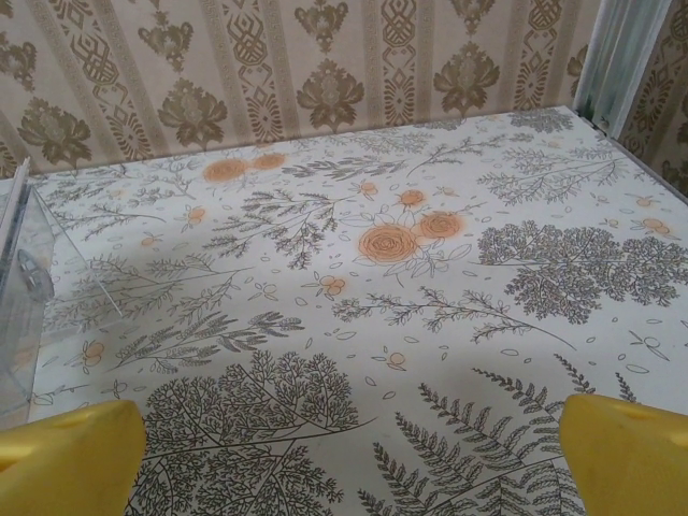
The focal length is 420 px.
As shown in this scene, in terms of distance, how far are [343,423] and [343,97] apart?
33.3cm

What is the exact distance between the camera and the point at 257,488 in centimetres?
18.0

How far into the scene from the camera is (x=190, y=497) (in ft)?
0.59

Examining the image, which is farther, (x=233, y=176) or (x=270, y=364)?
(x=233, y=176)

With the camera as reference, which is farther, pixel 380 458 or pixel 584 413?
pixel 380 458

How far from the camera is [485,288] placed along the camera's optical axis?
0.825 feet

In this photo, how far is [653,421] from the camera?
0.07 metres

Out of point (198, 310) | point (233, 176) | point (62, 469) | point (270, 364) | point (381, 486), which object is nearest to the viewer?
point (62, 469)

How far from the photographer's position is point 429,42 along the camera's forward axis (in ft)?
1.32

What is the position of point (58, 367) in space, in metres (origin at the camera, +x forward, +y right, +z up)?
(0.236, -0.164, -0.062)

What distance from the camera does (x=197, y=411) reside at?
0.686ft

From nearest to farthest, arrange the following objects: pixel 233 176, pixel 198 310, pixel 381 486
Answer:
pixel 381 486 < pixel 198 310 < pixel 233 176

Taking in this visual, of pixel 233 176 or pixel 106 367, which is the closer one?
pixel 106 367

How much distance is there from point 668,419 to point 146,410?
216mm

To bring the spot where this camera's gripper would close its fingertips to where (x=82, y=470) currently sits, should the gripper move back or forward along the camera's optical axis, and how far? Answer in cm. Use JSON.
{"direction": "back", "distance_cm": 1.9}

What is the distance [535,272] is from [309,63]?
0.944 feet

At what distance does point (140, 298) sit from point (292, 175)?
16.0 centimetres

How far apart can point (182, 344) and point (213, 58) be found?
11.10 inches

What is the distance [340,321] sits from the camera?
0.24 meters

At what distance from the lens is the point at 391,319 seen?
9.47 inches

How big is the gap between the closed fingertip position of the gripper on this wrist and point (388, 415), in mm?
114

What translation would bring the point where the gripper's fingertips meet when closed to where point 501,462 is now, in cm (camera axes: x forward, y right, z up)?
(8.5, 6.5, -5.2)

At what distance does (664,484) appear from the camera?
65 millimetres

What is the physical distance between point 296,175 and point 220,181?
0.220 feet

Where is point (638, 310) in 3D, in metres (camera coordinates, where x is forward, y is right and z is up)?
(0.230, 0.161, -0.029)

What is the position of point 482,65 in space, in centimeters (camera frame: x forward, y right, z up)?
(42.0, 13.6, 19.4)

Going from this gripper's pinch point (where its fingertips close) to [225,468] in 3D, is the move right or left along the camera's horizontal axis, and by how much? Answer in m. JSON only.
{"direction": "left", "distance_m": 0.056}
